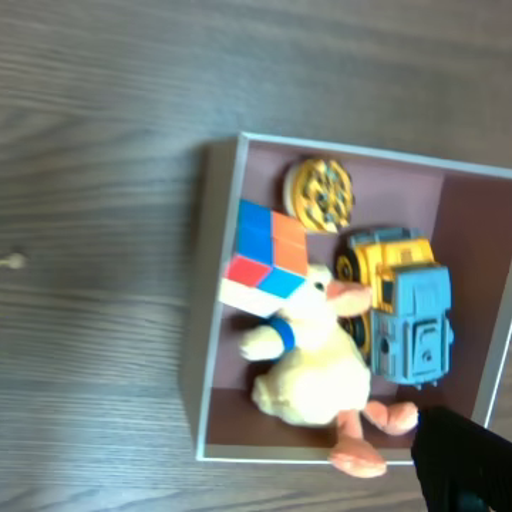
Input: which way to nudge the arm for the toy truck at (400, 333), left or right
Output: Right, that's it.
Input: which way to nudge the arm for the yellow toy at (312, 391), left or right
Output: Right, that's it.
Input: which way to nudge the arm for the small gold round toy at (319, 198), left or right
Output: Right, that's it.
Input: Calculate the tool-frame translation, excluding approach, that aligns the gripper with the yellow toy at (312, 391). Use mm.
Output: To center the yellow toy at (312, 391) on the tool axis, the gripper moves 79 mm to the right and 139 mm down.
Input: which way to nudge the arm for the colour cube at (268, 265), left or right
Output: Right, that's it.
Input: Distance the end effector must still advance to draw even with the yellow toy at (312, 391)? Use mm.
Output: It's 161 mm.
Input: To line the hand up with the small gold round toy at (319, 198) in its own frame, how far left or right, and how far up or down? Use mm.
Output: It's 84 mm to the right and 27 mm down.
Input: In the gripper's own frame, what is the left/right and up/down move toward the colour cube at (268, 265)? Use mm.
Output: The sideways and vertical offset from the gripper's axis to the colour cube at (268, 265) is 46 mm to the right and 53 mm down.
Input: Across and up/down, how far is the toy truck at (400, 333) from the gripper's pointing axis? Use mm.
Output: In the tool frame, pointing the fingers straight at the toy truck at (400, 333) calls for a shift of 139 mm to the right and 107 mm down.
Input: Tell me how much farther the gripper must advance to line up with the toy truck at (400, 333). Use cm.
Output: 18.2 cm more.
